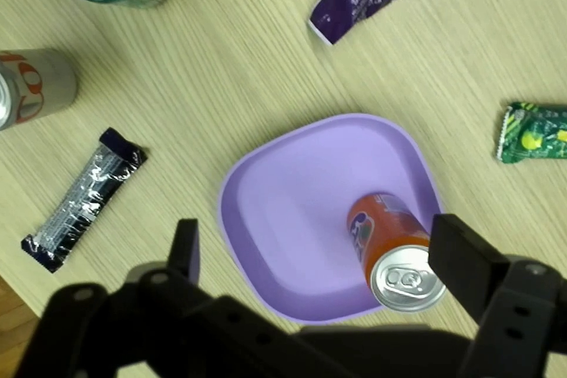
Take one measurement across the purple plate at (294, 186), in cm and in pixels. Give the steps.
True size ≈ 18.2 cm
Edge pixels: (295, 130), (372, 310)
Apparent size = √((372 − 295)² + (310 − 130)²) = 196 px
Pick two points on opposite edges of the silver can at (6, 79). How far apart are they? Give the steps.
True size ≈ 5.6 cm
Edge pixels: (5, 51), (8, 127)
Apparent size = √((8 − 5)² + (127 − 51)²) = 76 px
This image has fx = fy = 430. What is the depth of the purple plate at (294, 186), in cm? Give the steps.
Depth = focal length × true size / apparent size = 430 × 18.2 / 196 = 39.9 cm
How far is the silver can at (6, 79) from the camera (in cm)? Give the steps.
Depth = focal length × true size / apparent size = 430 × 5.6 / 76 = 31.7 cm
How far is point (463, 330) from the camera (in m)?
0.426
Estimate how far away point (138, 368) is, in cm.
49.0
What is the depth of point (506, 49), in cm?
34.3
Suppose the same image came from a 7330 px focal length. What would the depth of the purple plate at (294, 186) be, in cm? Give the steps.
Depth = focal length × true size / apparent size = 7330 × 18.2 / 196 = 680.6 cm
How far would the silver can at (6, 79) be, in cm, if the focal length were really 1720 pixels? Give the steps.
Depth = focal length × true size / apparent size = 1720 × 5.6 / 76 = 126.7 cm
